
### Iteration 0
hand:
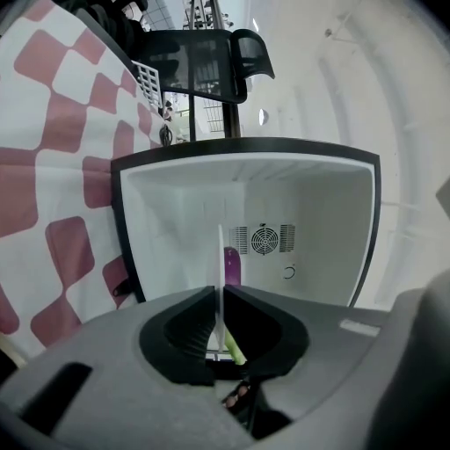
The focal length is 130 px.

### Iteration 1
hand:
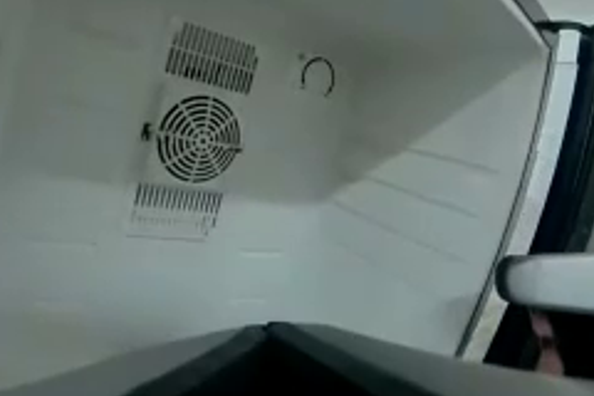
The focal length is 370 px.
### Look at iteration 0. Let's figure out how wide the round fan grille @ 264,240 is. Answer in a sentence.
The width across the round fan grille @ 264,240 works out to 85 millimeters.

